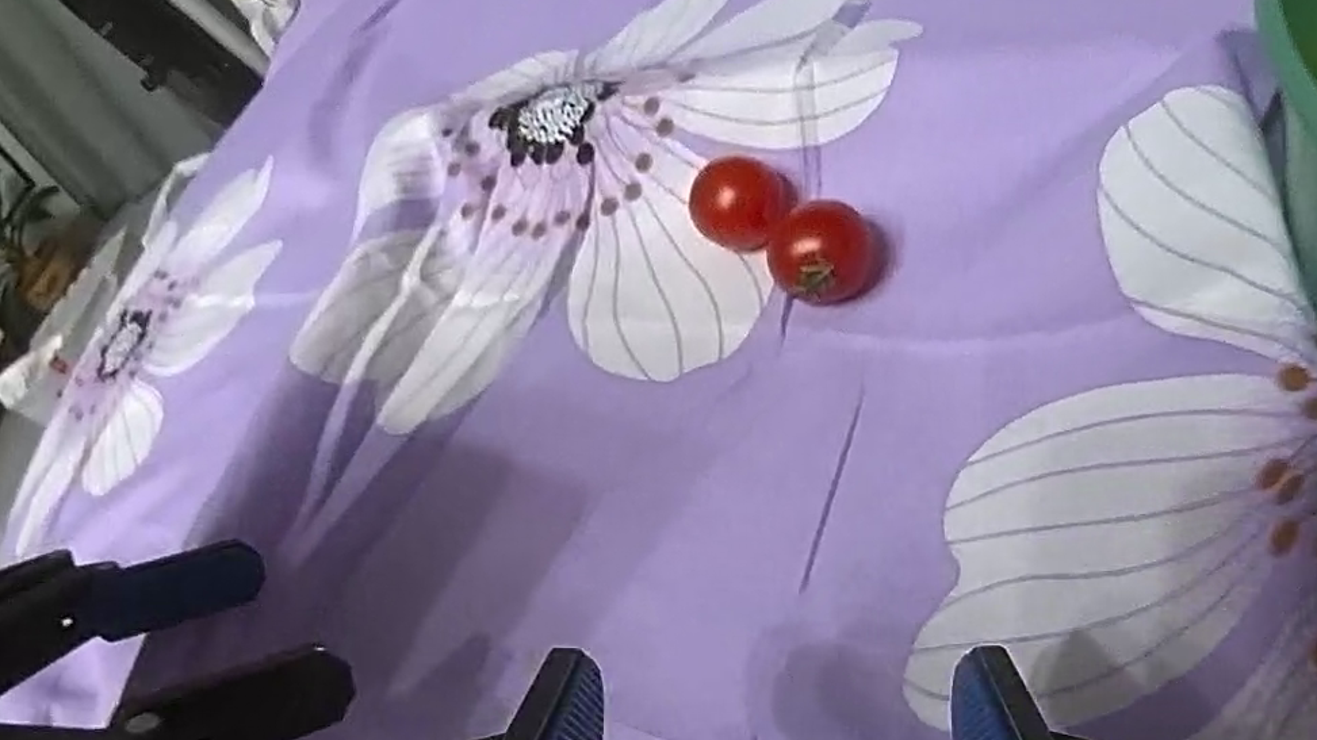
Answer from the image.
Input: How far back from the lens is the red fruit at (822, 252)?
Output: Approx. 8.2in
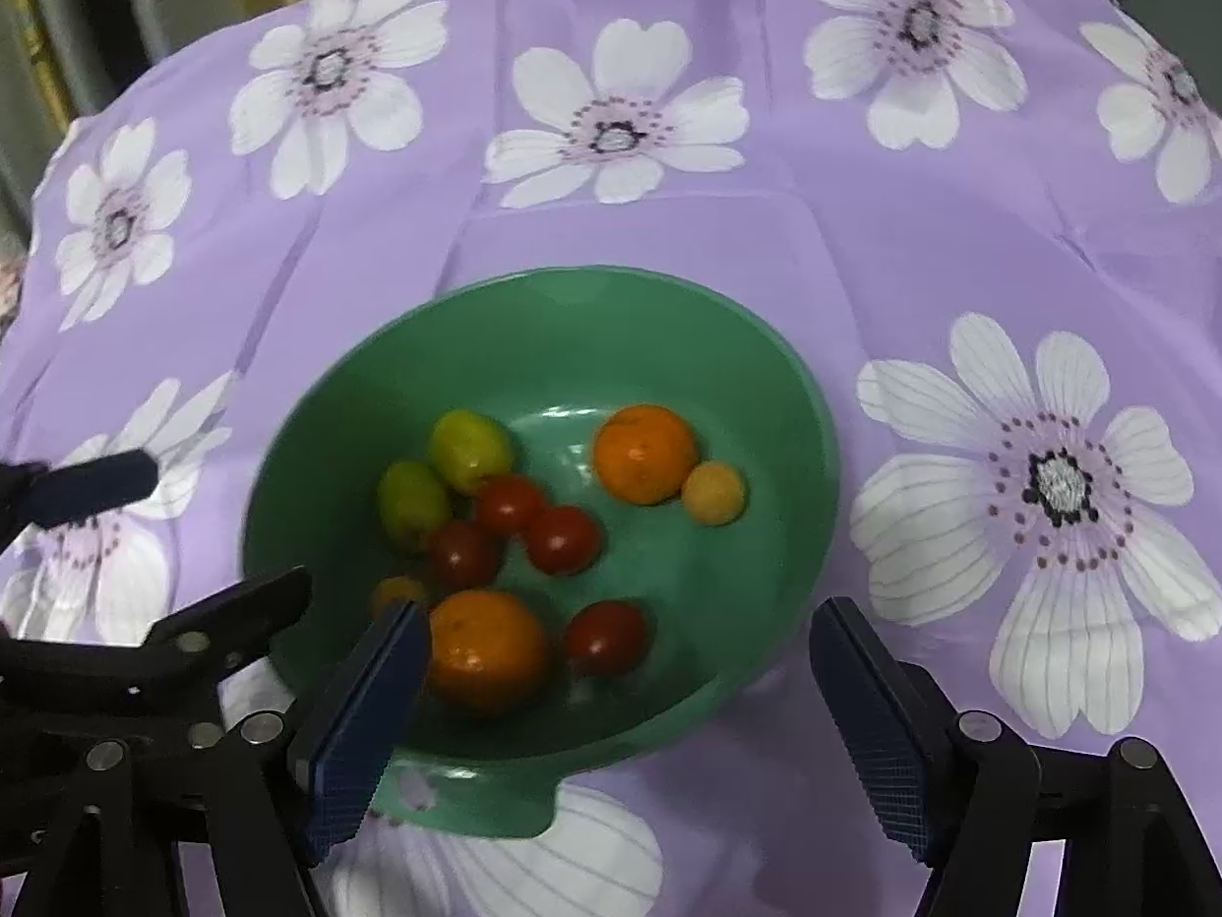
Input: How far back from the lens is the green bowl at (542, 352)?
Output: Approx. 10.9in
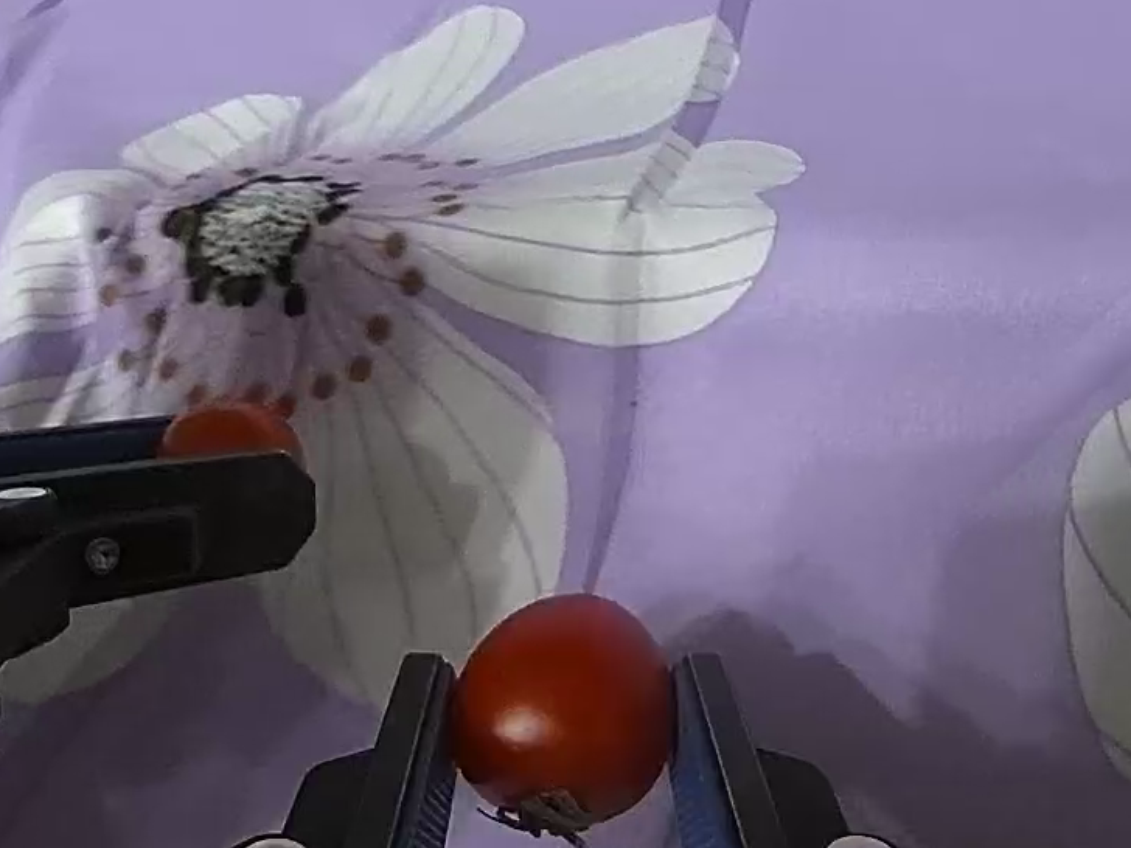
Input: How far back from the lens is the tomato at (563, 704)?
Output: Approx. 4.2in
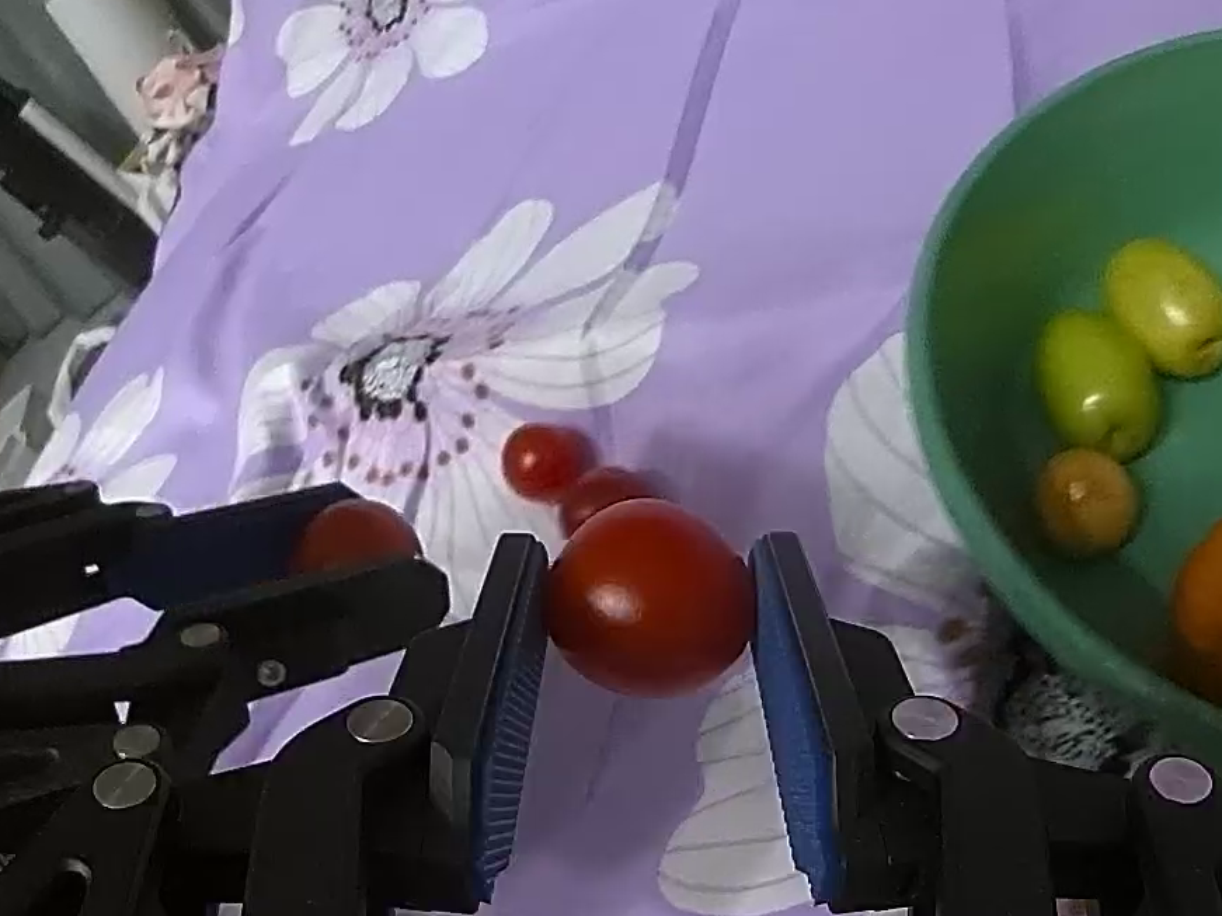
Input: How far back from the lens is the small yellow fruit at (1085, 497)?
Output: Approx. 7.4in
